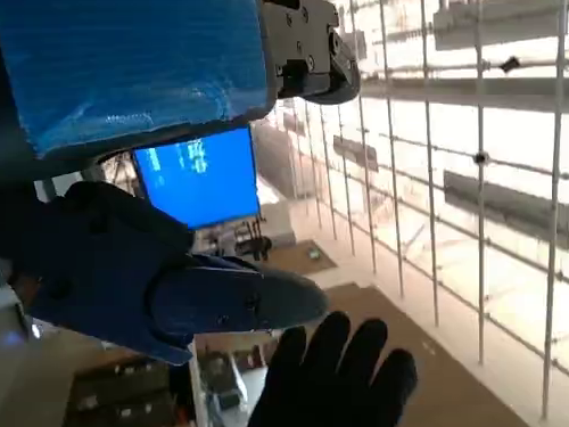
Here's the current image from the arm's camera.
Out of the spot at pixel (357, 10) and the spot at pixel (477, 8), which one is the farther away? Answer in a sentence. Seen from the camera, of the spot at pixel (357, 10) and the spot at pixel (477, 8) the further one is the spot at pixel (357, 10).
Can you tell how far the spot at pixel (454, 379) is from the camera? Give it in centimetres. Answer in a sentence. The depth of the spot at pixel (454, 379) is 296 cm.
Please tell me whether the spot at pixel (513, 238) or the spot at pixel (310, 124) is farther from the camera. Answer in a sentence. For the spot at pixel (513, 238) versus the spot at pixel (310, 124), the deeper object is the spot at pixel (310, 124).
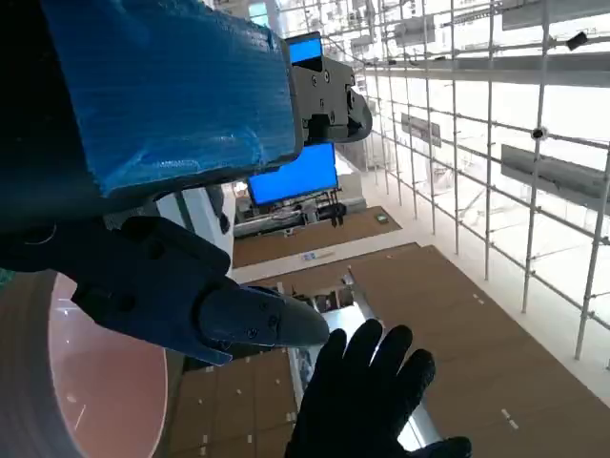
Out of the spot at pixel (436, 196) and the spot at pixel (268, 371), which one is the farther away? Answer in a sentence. Seen from the camera, of the spot at pixel (436, 196) and the spot at pixel (268, 371) the further one is the spot at pixel (436, 196).
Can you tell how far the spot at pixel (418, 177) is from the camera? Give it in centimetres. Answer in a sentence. The depth of the spot at pixel (418, 177) is 506 cm.
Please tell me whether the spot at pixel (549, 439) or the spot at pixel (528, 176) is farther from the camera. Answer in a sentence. For the spot at pixel (549, 439) versus the spot at pixel (528, 176), the deeper object is the spot at pixel (528, 176).
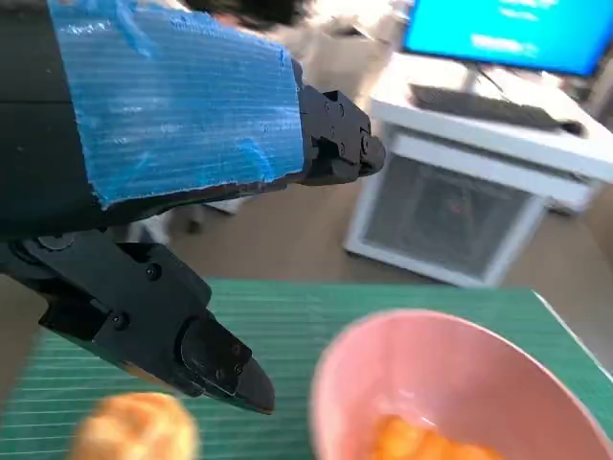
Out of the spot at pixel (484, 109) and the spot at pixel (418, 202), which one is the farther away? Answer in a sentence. Seen from the camera, of the spot at pixel (484, 109) and the spot at pixel (418, 202) the further one is the spot at pixel (418, 202).
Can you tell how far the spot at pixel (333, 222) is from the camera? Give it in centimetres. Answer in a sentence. The depth of the spot at pixel (333, 222) is 182 cm.
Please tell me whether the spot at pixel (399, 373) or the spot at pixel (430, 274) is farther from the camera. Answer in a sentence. For the spot at pixel (399, 373) versus the spot at pixel (430, 274), the deeper object is the spot at pixel (430, 274).
